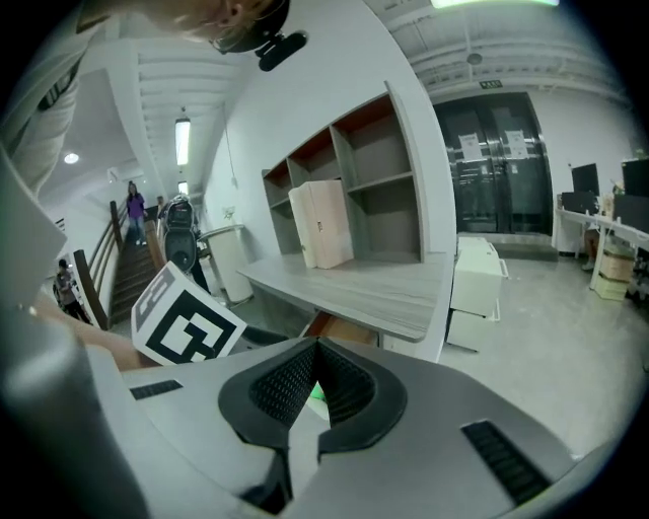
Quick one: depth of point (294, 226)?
104.4 centimeters
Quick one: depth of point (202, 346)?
8.9 centimeters
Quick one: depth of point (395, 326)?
22.3 centimeters
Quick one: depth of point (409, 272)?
40.4 centimeters
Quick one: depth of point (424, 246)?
42.4 centimeters
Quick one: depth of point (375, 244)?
67.2 centimeters
